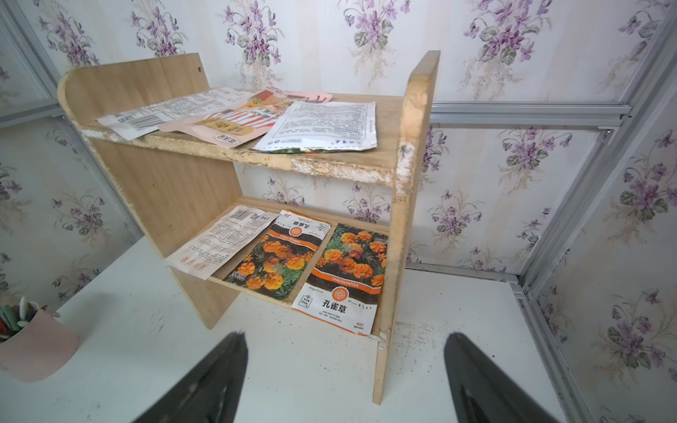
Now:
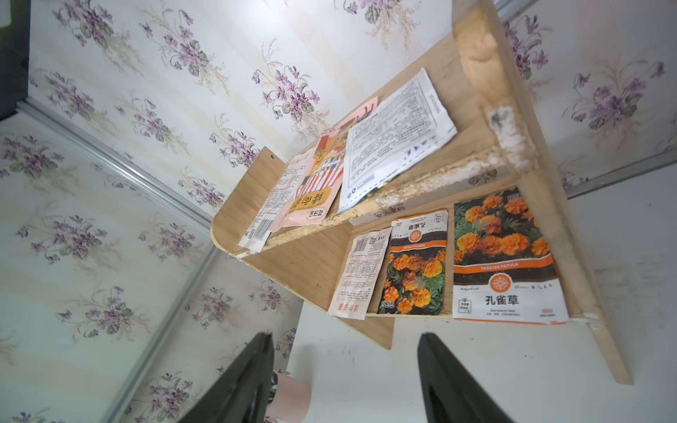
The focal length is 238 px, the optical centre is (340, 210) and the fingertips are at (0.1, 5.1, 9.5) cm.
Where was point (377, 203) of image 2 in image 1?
[291, 163]
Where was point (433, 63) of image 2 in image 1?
[382, 105]
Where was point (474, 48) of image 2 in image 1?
[415, 95]
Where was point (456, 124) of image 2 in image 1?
[378, 144]
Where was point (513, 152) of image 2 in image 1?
[400, 180]
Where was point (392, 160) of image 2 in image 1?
[322, 138]
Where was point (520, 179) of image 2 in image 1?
[393, 203]
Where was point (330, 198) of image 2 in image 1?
[249, 136]
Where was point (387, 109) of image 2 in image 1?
[335, 108]
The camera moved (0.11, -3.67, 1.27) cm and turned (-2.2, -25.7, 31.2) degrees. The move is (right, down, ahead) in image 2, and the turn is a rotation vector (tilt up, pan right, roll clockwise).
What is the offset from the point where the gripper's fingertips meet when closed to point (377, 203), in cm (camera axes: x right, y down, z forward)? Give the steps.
In image 1: (291, 163)
Lens distortion: small
With the camera's turn undone = (291, 163) rotated by (2.2, 25.7, -31.2) degrees = (374, 158)
Shift in y = 158 − 203 = -45 px
Pixels from centre = 158 − 210 = -52 px
Depth = (focal length × move down − pixels from centre × move ahead) / shift = (238 × (-3.67) − (-52) × 1.27) / (-45) = (-873.46 − (-66.04)) / (-45) = -807.42 / (-45) = 17.9 cm
Right of the camera = (x − centre x) × depth / focal length = (377 − 340) × 17.9 / 238 = 2.8 cm
Down from the camera = (y − centre y) × depth / focal length = (203 − 210) × 17.9 / 238 = -0.5 cm
From the fingertips = (right, down, depth) − fingertips = (2.8, -0.5, 17.9) − (0.1, 5.1, 9.5) = (2.7, -5.6, 8.4) cm
Between the fingers? no
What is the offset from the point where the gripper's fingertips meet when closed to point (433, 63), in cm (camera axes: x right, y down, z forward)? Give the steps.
In image 1: (382, 105)
Lens distortion: small, but non-square pixels can throw off triangulation
Depth by eye ≈ 24.8 cm
Right of the camera ≈ 9.7 cm
Down from the camera ≈ -14.3 cm
From the fingertips = (right, down, depth) − fingertips = (9.7, -14.3, 24.8) − (0.1, 5.1, 9.5) = (9.6, -19.4, 15.3) cm
Between the fingers? no
